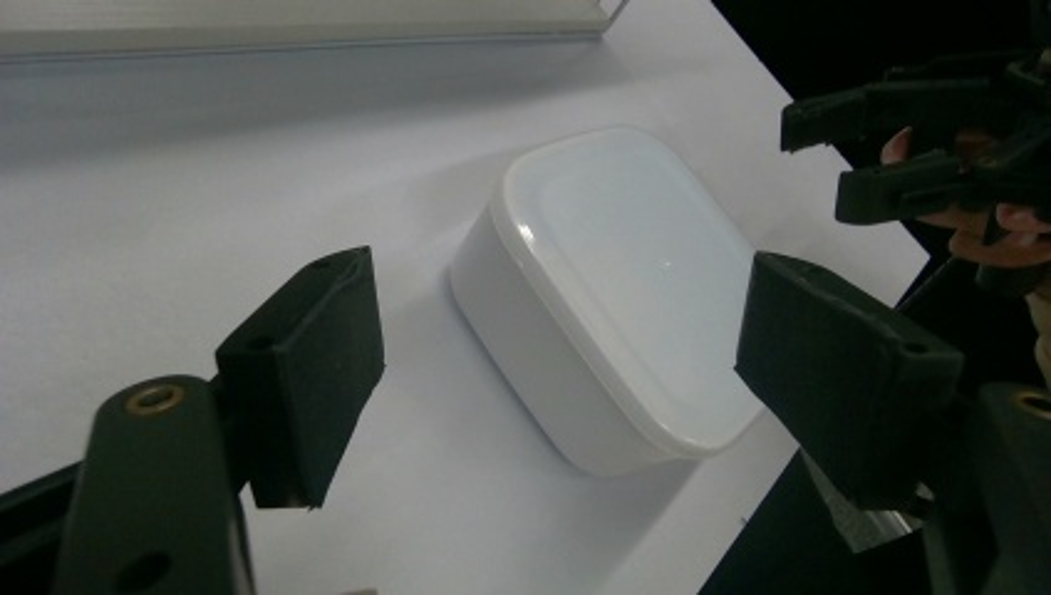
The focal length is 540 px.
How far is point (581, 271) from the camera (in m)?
0.178
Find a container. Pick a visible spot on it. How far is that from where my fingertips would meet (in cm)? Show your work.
Where the fingertips would meet: pixel (549, 274), depth ≈ 10.8 cm
Container: pixel (620, 286), depth ≈ 18.4 cm
Forward = object depth − fingertip depth = 18.4 − 10.8 = 7.6 cm
Right of the fingertips ≈ 2.8 cm
Down from the fingertips ≈ 0.1 cm
Straight-line distance = √(forward² + right² + down²) = √(7.6² + 2.8² + 0.1²) = 8.1 cm
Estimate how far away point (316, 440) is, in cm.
8.1
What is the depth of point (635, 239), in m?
0.199
